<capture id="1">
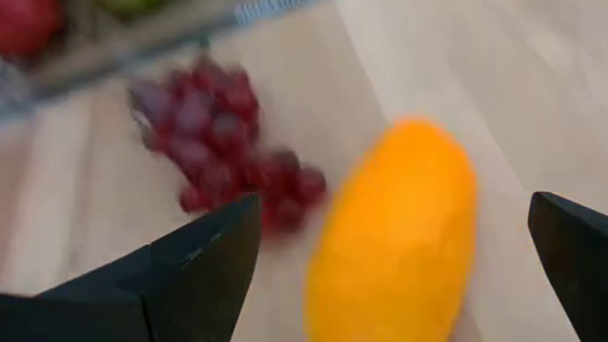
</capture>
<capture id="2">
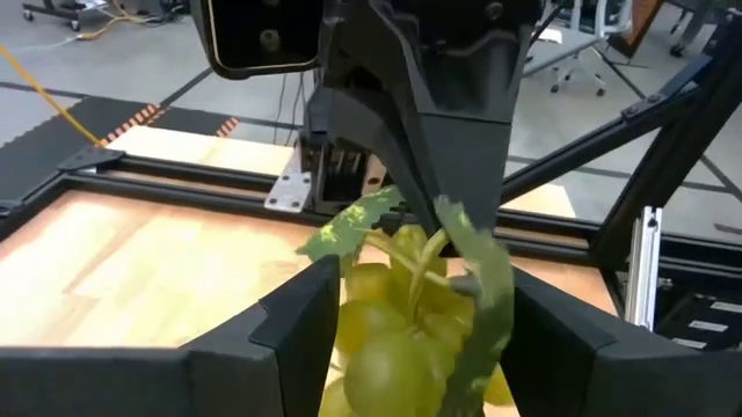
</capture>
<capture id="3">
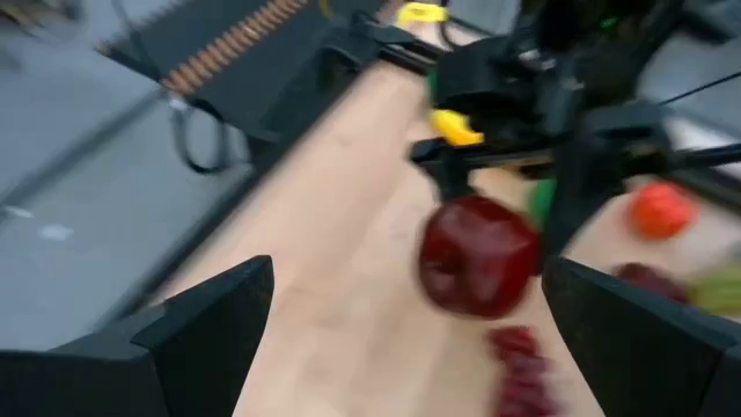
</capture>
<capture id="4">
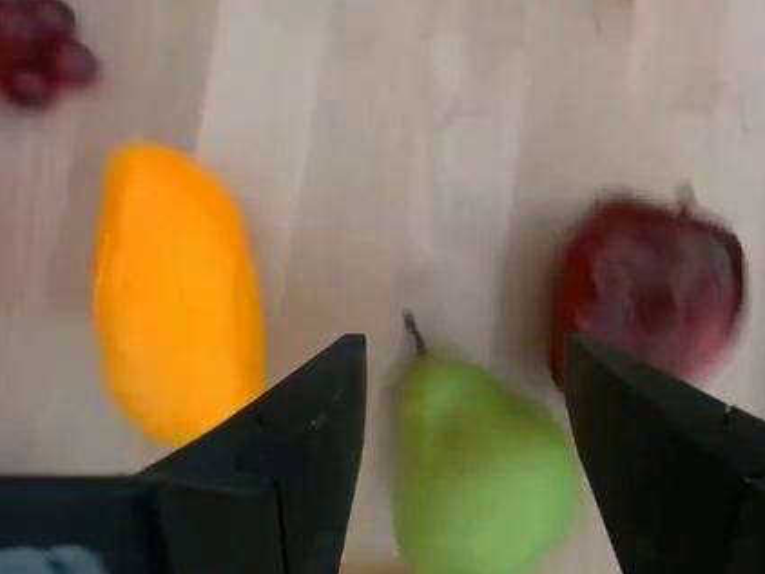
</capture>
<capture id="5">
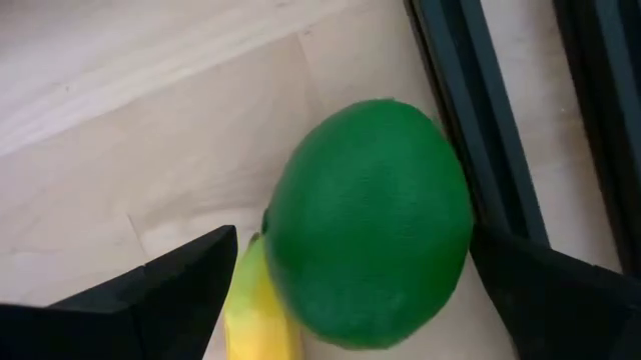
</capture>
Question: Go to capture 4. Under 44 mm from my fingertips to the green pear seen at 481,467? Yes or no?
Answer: no

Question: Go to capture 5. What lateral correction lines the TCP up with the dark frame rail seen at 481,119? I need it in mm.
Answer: right 49

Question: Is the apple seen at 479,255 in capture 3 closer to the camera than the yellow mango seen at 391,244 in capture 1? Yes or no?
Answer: no

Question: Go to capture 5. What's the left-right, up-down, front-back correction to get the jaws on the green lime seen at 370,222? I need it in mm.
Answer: right 3, up 14, back 16

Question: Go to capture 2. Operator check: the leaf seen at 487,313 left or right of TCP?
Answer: right

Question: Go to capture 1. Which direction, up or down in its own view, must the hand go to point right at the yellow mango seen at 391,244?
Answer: down

